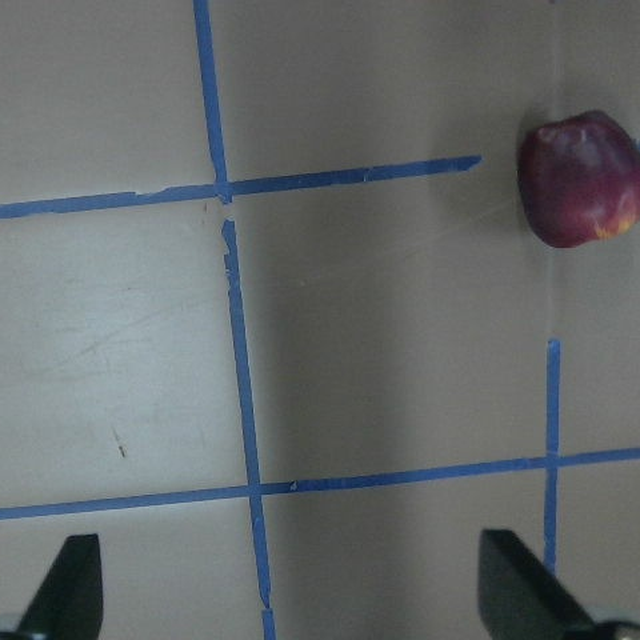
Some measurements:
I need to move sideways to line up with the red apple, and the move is 201 millimeters right.
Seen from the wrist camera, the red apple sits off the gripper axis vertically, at 126 millimeters up.
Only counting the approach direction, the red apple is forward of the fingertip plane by 243 millimeters.
